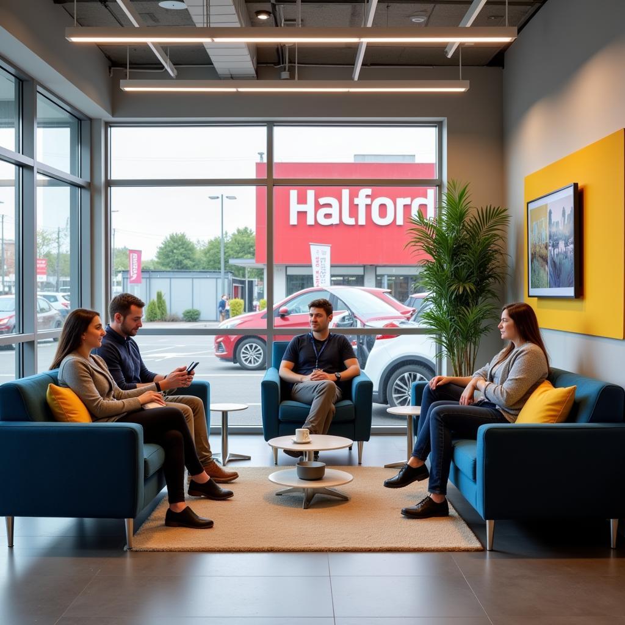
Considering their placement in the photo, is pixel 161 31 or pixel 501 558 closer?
pixel 501 558

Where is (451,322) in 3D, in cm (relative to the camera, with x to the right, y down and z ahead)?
(125, 9, 634)

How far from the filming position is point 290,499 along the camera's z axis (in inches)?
180

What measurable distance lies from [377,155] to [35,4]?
11.2ft

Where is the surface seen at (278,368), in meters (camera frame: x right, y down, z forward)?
(-0.31, 0.50, 6.23)

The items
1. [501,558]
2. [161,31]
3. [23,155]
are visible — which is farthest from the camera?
[23,155]

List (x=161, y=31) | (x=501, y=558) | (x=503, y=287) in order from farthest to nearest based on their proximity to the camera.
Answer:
(x=503, y=287) > (x=161, y=31) > (x=501, y=558)

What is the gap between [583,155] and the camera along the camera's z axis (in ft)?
15.3

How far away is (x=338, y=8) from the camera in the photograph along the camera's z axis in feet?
18.7

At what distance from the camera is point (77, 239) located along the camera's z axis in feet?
22.5

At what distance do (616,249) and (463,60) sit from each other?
3274 millimetres

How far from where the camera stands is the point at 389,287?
710cm

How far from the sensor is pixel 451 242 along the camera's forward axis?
20.6 ft

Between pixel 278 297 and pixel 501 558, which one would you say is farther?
pixel 278 297

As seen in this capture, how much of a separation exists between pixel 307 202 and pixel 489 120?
1.95 metres

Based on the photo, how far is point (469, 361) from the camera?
20.8ft

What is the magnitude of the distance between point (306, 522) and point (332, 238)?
11.9 feet

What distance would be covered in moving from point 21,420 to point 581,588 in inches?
113

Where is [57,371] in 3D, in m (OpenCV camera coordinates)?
(-1.56, 0.36, 4.30)

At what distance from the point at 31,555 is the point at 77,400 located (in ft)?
2.68

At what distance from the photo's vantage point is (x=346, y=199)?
7109mm

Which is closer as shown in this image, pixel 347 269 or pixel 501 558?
pixel 501 558

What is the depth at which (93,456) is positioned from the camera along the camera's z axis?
141 inches
